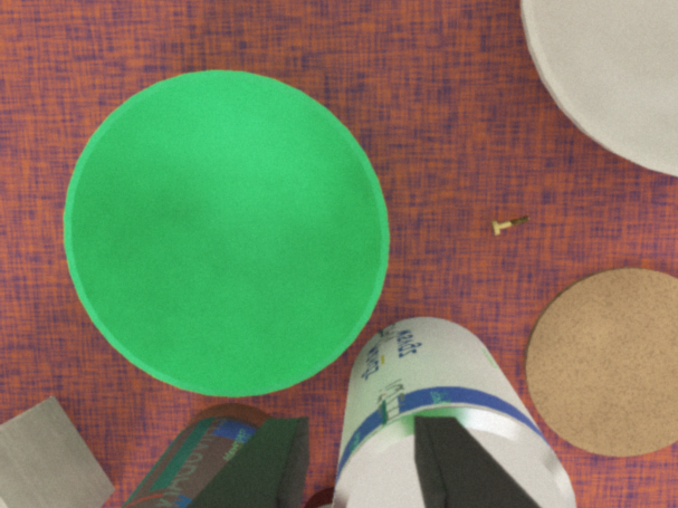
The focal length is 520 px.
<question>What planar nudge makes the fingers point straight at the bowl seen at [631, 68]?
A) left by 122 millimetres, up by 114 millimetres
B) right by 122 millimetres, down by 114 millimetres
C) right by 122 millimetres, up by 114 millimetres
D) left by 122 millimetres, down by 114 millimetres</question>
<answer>C)</answer>
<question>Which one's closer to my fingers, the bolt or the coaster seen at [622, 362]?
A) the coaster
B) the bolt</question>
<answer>B)</answer>
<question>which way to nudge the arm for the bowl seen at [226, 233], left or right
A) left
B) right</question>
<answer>A)</answer>
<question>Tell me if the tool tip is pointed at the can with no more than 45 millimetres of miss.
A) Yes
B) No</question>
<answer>A)</answer>
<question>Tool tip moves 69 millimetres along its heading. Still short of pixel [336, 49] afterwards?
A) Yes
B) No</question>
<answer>A)</answer>
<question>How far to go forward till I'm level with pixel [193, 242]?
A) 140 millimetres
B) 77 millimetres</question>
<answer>A)</answer>
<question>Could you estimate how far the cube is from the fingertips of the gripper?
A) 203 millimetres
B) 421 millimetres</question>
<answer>A)</answer>
